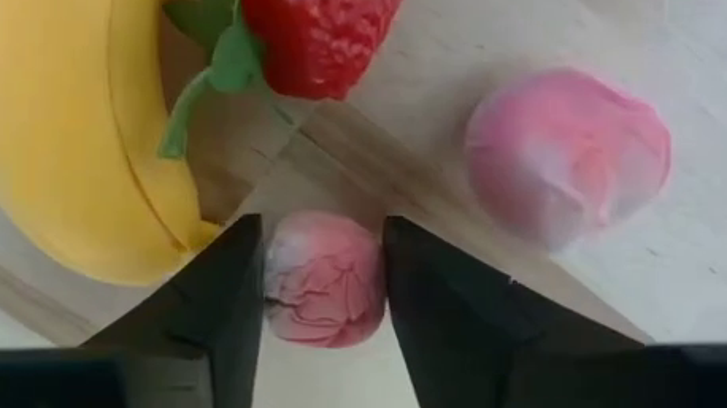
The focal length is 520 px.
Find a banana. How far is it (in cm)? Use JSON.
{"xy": [61, 54], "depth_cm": 7.9}
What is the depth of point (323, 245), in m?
0.097
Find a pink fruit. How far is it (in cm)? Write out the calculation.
Location: (323, 281)
Opposite edges: (324, 211), (324, 346)
Size in the image = 346 - 211 = 135 px
Physical size ~ 2.6 cm
Depth = focal length * physical size / size in the image = 520 * 2.6 / 135 = 10.0 cm
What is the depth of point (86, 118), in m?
0.083
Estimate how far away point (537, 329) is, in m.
0.061
